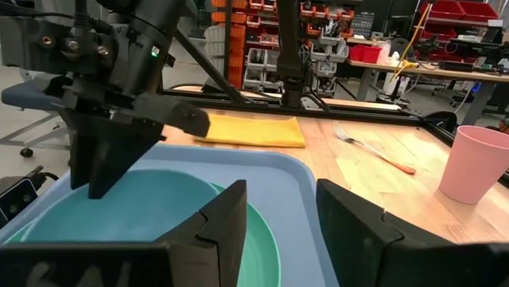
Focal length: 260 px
Prompt: If the fingertips moved straight toward the yellow napkin seen at (237, 131) and could travel 30 inches, would they fall short of it?
Response: Nope.

Prompt: Say the gripper slides left. Does it end up farther from the tray seen at (281, 184)?
Response: Yep.

Prompt: As the frame is displayed, does the yellow napkin seen at (237, 131) sit down or up from the tray seen at (281, 184)?
Response: Up.

